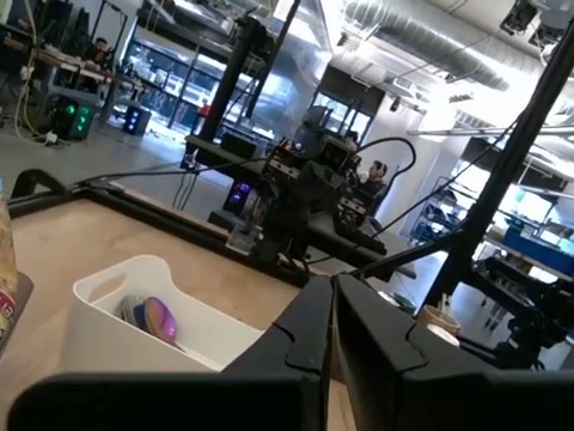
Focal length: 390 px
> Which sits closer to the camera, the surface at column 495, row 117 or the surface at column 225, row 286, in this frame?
the surface at column 225, row 286
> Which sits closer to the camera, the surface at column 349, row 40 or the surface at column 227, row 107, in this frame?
the surface at column 227, row 107
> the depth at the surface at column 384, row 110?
approximately 5.38 metres
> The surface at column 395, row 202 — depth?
approximately 5.44 metres
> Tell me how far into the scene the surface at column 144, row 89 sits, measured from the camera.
approximately 5.12 metres
